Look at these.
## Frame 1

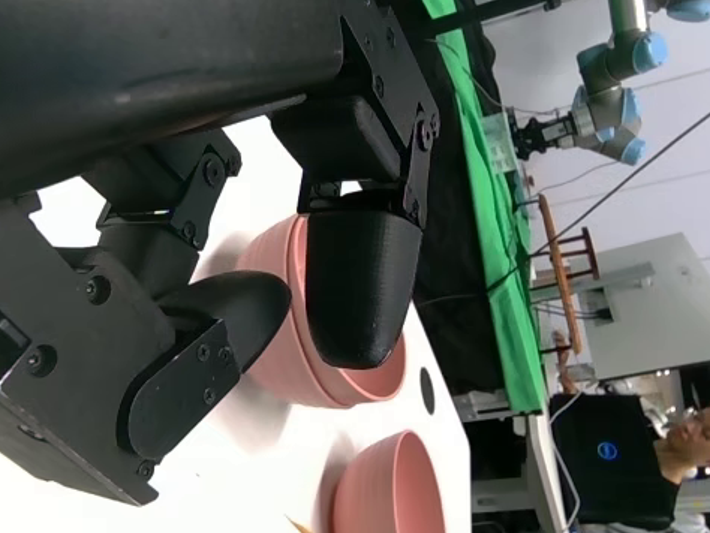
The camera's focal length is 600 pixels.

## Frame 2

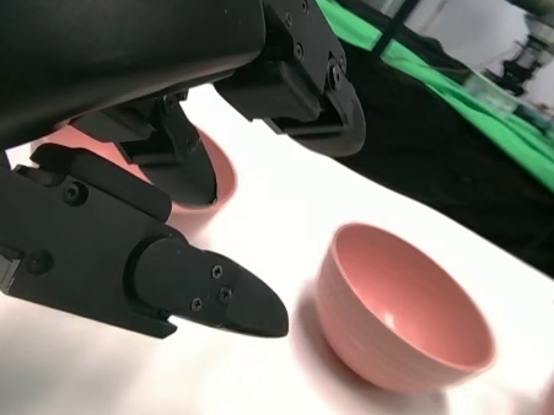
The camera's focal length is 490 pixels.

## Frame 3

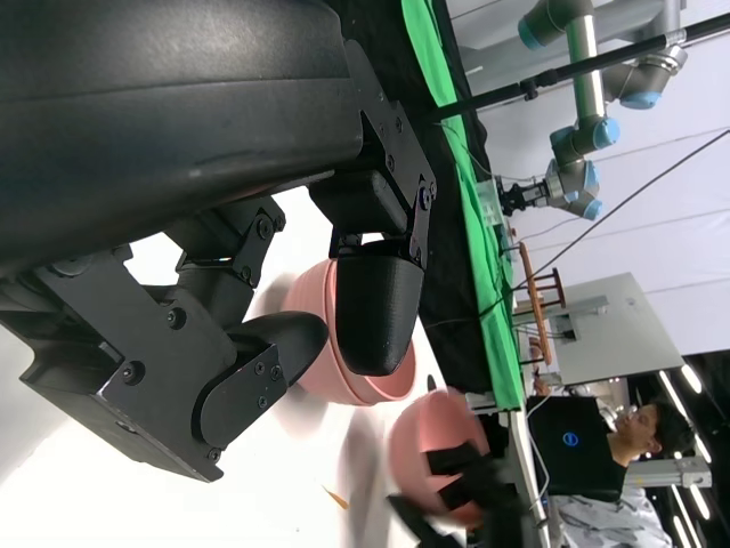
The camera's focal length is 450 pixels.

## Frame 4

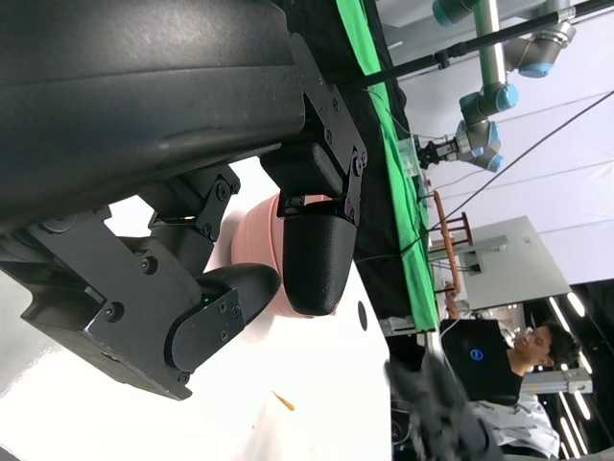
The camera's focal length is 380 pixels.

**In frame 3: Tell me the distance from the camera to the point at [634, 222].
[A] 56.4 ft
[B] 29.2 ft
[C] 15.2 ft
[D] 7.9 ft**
D

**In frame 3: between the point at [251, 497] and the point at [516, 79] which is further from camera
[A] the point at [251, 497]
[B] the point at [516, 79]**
B

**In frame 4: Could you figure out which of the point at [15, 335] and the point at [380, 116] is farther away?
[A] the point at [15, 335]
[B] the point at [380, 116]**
B

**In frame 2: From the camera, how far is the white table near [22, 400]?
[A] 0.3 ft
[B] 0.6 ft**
B

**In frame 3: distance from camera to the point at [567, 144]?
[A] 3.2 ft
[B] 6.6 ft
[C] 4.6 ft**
C

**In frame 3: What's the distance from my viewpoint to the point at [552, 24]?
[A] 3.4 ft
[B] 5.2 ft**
B

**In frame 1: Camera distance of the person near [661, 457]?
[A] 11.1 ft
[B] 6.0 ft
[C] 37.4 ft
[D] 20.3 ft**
B

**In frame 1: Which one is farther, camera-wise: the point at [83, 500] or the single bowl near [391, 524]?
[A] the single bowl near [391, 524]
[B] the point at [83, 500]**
A

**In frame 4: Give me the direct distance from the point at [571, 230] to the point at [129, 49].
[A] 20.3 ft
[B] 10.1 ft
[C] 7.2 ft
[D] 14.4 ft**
B

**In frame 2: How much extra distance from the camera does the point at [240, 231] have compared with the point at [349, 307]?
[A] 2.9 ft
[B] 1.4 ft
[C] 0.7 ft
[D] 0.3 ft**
D

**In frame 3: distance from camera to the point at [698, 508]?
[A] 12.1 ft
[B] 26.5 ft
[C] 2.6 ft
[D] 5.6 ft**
A

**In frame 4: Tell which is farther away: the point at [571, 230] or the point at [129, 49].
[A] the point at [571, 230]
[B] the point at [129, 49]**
A

